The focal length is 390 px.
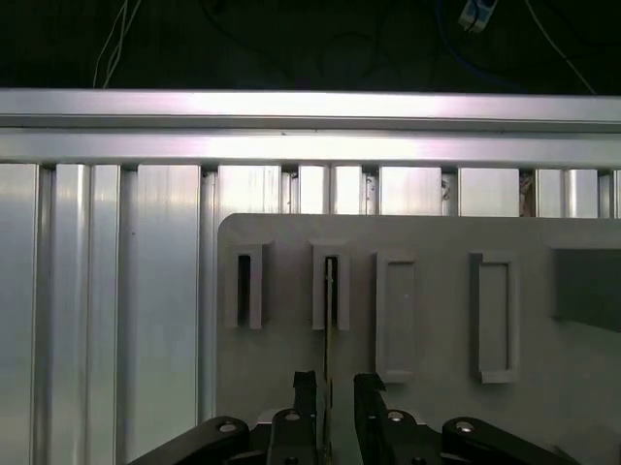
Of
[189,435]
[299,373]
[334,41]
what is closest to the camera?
[189,435]

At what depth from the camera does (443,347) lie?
0.181 m

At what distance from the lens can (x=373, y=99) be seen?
0.191 m

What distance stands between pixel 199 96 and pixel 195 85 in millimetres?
931

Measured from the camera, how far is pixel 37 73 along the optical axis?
1025mm

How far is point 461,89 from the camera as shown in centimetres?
103.7

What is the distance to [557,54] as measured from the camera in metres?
1.046

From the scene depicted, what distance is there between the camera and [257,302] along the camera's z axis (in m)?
0.159

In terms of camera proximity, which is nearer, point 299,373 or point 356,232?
point 299,373

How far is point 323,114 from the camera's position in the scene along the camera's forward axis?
0.625 feet

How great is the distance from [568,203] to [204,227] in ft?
0.599

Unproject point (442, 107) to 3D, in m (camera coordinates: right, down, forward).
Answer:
(0.067, -0.066, 0.192)

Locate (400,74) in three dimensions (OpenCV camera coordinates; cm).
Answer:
(24.7, -44.4, 103.3)

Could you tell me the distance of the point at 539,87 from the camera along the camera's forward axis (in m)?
1.043

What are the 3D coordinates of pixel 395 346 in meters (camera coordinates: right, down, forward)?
(0.038, 0.048, 0.171)

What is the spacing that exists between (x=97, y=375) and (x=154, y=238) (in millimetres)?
72

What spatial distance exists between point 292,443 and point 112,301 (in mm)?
133

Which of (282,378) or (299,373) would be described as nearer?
(299,373)

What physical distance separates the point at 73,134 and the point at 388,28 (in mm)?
1046

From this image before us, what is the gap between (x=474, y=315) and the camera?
0.578 ft

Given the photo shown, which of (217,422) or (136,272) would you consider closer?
(217,422)

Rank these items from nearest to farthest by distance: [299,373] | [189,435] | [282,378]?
1. [189,435]
2. [299,373]
3. [282,378]

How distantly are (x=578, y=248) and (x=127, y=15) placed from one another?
4.003ft
